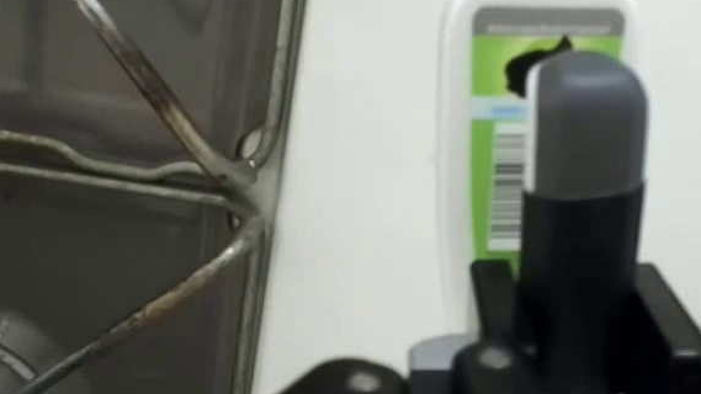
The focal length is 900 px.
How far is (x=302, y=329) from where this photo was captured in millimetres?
324

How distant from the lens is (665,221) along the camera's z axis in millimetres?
310

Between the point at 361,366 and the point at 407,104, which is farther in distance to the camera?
the point at 407,104

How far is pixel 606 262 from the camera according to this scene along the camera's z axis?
0.151m

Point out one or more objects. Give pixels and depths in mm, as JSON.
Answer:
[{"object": "green label", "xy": [487, 143], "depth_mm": 186}]

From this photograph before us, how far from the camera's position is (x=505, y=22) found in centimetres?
18.8

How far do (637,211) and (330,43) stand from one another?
16.7cm

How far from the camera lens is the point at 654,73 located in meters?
0.299

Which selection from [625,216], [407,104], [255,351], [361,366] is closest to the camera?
[361,366]

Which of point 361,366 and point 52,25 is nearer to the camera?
point 361,366

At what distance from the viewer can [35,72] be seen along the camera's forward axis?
324 mm

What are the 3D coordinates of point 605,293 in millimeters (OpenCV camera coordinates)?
(44, 17, 153)

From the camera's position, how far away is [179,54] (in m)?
0.316

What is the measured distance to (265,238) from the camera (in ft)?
1.052

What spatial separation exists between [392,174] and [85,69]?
0.113 m

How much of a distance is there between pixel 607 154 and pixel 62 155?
0.714 ft

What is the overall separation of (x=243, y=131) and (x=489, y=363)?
0.205m

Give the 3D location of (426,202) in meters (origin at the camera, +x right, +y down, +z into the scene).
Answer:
(0.027, 0.002, 0.311)
